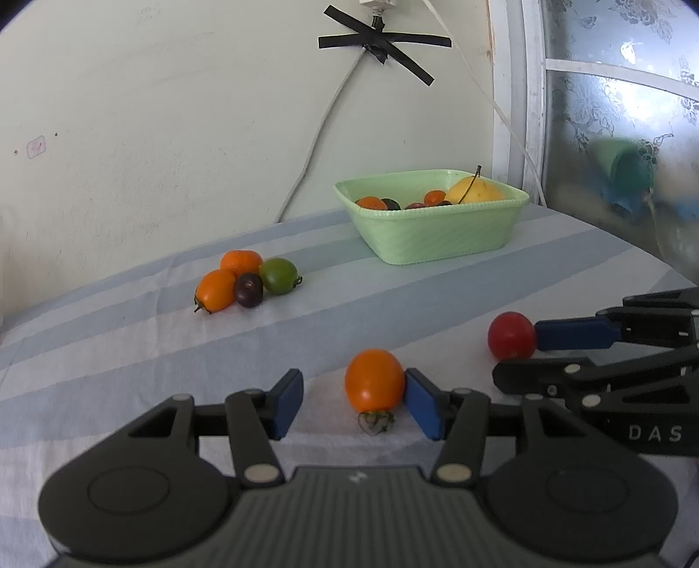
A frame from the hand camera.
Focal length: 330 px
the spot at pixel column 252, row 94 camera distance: 339 millimeters
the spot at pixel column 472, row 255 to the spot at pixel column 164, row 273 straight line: 325 millimeters
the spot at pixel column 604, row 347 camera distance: 142 millimeters
